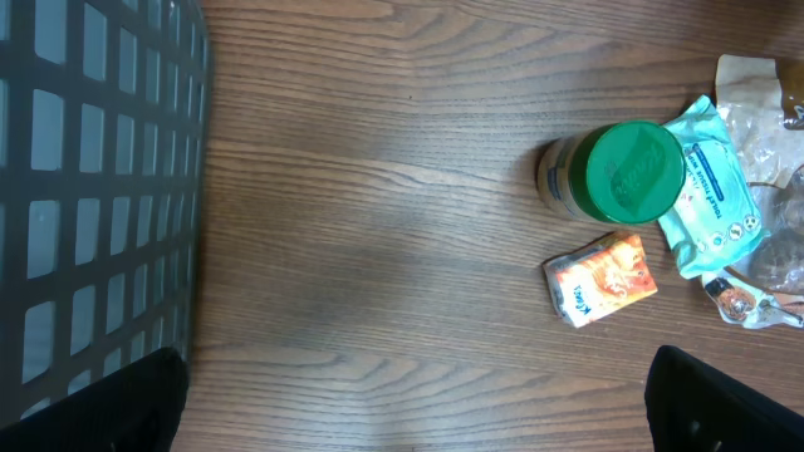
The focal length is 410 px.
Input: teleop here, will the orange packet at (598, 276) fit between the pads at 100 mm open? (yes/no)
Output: yes
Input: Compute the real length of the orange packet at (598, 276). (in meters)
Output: roughly 0.077 m
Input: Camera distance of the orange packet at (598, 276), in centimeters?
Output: roughly 31.6 cm
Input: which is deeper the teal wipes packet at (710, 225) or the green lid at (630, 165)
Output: the teal wipes packet
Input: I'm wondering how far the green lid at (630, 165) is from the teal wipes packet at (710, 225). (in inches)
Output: roughly 5.3 in
